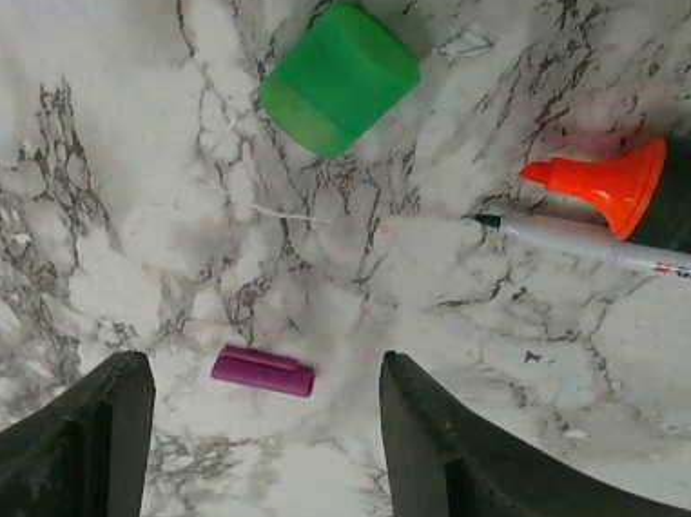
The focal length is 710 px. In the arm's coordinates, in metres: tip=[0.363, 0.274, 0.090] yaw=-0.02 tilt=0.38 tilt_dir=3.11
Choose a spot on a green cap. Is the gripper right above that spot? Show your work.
Green cap: at (349, 71)
Where the gripper would land: (369, 160)
Offset right in the picture ≈ -0.003 m
Offset up in the picture ≈ 0.036 m
Picture right, in the arm's axes = (cos(yaw), sin(yaw)) = (cos(-0.02), sin(-0.02)) = (1.000, -0.020)
Picture up, in the arm's axes = (-sin(yaw), cos(yaw)) = (0.020, 1.000)
Move = offset right × picture right + offset up × picture up = -0.003 × (1.000, -0.020) + 0.036 × (0.020, 1.000) = (-0.002, 0.036) m
Target = tip + move = (0.363, 0.274) + (-0.002, 0.036) = (0.361, 0.310) m
Length of the move = √((-0.002)² + 0.036²) = 0.036 m
Lined up (within 0.02 m)? 0.036 ≥ 0.02, so no
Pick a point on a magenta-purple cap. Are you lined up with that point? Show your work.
Magenta-purple cap: at (253, 367)
Where the gripper would land: (369, 160)
Offset right in the picture ≈ -0.039 m
Offset up in the picture ≈ -0.111 m
Picture right, in the arm's axes = (cos(yaw), sin(yaw)) = (cos(-0.02), sin(-0.02)) = (1.000, -0.020)
Picture up, in the arm's axes = (-sin(yaw), cos(yaw)) = (0.020, 1.000)
Move = offset right × picture right + offset up × picture up = -0.039 × (1.000, -0.020) + (-0.111) × (0.020, 1.000) = (-0.041, -0.110) m
Target = tip + move = (0.363, 0.274) + (-0.041, -0.110) = (0.322, 0.164) m
Length of the move = √((-0.041)² + (-0.110)²) = 0.117 m
Lined up (within 0.02 m)? 0.117 ≥ 0.02, so no
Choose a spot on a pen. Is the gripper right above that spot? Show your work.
Pen: at (586, 240)
Where the gripper would land: (369, 160)
Offset right in the picture ≈ 0.059 m
Offset up in the picture ≈ -0.005 m
Picture right, in the arm's axes = (cos(yaw), sin(yaw)) = (cos(-0.02), sin(-0.02)) = (1.000, -0.020)
Picture up, in the arm's axes = (-sin(yaw), cos(yaw)) = (0.020, 1.000)
Move = offset right × picture right + offset up × picture up = 0.059 × (1.000, -0.020) + (-0.005) × (0.020, 1.000) = (0.059, -0.006) m
Target = tip + move = (0.363, 0.274) + (0.059, -0.006) = (0.422, 0.268) m
Length of the move = √(0.059² + (-0.006)²) = 0.059 m
Lined up (within 0.02 m)? 0.059 ≥ 0.02, so no
